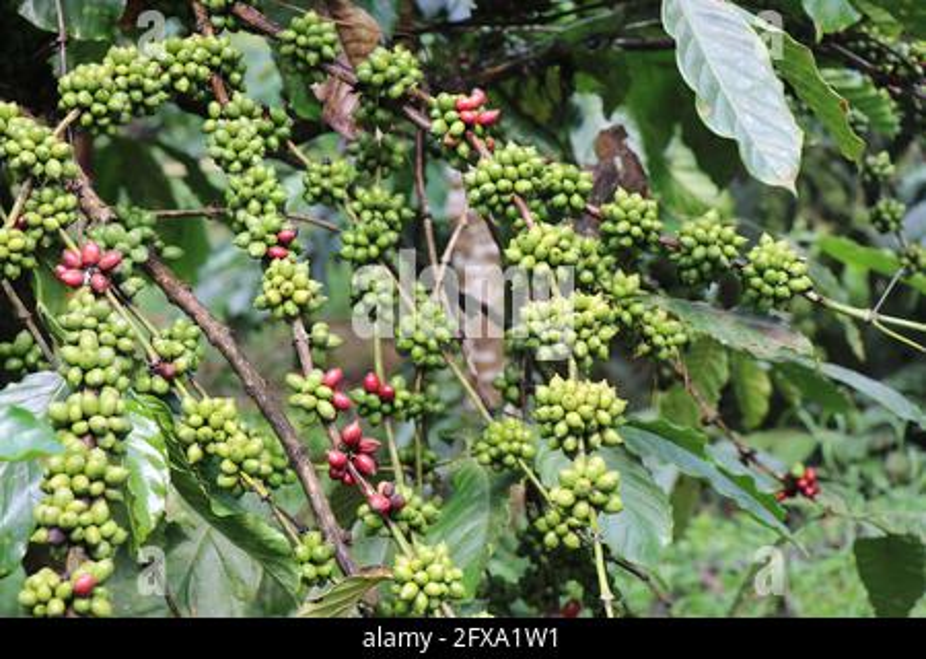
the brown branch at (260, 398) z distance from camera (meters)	1.067
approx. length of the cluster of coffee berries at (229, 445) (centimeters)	7.4
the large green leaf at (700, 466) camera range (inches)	47.3
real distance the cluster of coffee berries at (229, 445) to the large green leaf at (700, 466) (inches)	13.0
